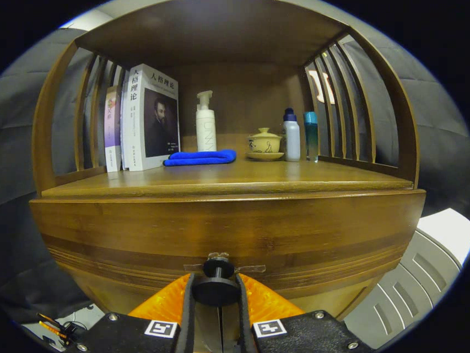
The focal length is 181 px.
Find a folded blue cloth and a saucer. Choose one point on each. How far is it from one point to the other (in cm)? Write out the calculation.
Folded blue cloth: pixel (201, 158), depth ≈ 34.0 cm
Saucer: pixel (266, 156), depth ≈ 35.6 cm
Offset across the image ≈ 13.3 cm
Depth offset = 35.6 - 34.0 = 1.6 cm
Distance = sqrt(offset across the image^2 + depth offset^2) = sqrt(13.3^2 + 1.6^2) = 13.4 cm
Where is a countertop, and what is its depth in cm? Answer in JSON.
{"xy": [275, 180], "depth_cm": 14.9}
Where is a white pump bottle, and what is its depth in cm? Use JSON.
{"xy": [205, 125], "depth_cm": 37.1}
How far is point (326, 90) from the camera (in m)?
0.304
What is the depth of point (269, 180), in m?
0.151
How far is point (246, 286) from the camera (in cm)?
11.8
